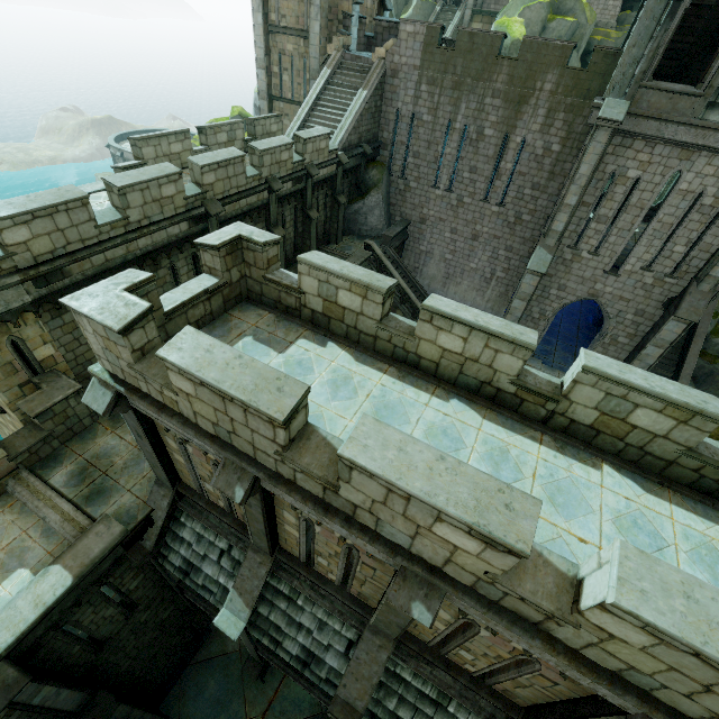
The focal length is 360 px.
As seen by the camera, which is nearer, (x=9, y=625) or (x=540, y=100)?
(x=9, y=625)

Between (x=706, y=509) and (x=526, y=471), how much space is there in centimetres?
294

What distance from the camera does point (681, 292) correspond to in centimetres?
1667

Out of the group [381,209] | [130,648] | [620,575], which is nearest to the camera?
[620,575]

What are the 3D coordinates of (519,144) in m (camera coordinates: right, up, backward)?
(8.57, 11.52, -19.25)

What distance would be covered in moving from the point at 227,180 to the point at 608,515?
14703 millimetres

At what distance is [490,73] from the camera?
18.2 metres

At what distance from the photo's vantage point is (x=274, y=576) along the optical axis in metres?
9.09

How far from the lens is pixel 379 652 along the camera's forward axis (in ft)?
25.1

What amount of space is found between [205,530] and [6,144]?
327 feet

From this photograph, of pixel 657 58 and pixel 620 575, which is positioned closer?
pixel 620 575

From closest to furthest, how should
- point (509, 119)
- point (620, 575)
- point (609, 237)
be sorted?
point (620, 575) < point (609, 237) < point (509, 119)

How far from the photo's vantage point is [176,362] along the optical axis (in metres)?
4.96

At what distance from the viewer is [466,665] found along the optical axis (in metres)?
7.12

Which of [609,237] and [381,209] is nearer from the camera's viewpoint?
[609,237]

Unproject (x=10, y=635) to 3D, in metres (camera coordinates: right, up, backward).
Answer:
(-6.95, -5.49, -7.16)

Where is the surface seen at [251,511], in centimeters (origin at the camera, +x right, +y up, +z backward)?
(-217, -305, -721)

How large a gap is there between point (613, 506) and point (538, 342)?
17.6 meters

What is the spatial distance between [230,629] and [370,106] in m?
24.0

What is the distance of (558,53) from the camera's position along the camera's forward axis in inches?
655

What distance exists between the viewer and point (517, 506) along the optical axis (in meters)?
3.87

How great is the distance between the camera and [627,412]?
587cm

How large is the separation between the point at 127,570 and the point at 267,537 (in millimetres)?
5431
